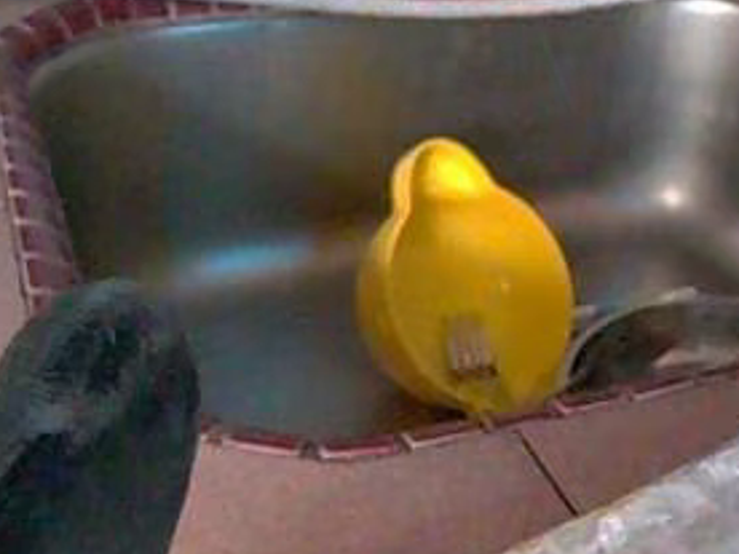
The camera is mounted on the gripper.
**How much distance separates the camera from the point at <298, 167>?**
Maybe 0.562 m.

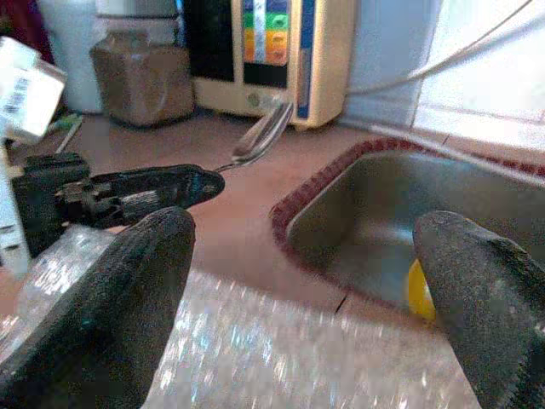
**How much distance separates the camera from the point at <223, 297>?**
Maybe 0.156 m.

